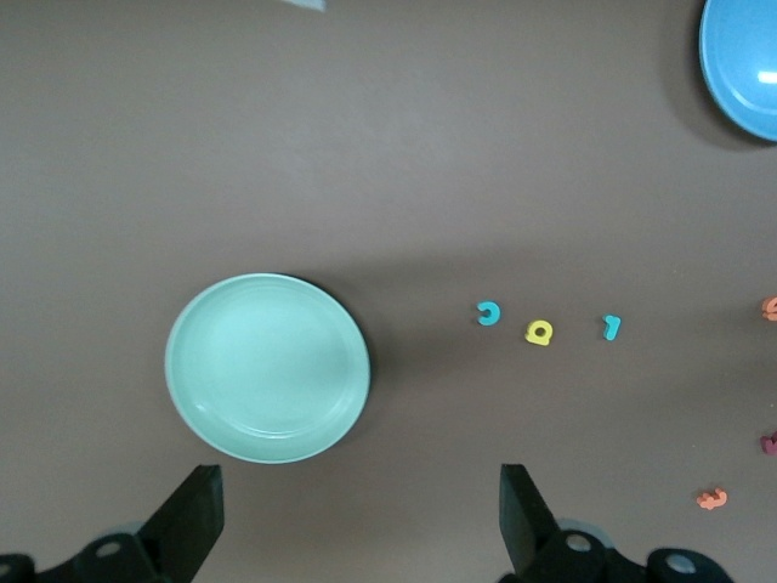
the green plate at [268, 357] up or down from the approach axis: down
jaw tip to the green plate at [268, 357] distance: 33.7 cm
